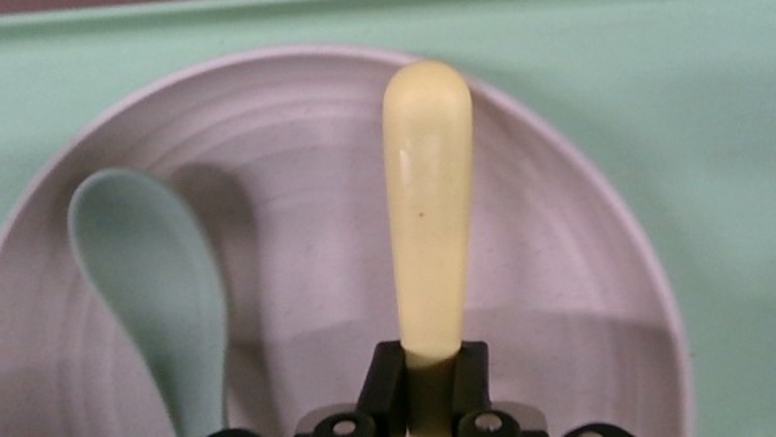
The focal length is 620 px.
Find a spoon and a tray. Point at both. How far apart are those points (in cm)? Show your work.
Spoon: at (141, 248), depth ≈ 17.1 cm
Tray: at (775, 107), depth ≈ 18.0 cm
Gap across the image ≈ 18.5 cm
Depth gap = 18.0 − 17.1 = 0.9 cm
Total distance = √(gap across the image² + depth gap²) = √(18.5² + 0.9²) = 18.5 cm
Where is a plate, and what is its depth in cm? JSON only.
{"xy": [265, 136], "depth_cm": 18.1}
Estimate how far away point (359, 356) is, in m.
0.185
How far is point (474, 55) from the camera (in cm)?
18.3
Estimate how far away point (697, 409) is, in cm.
18.4
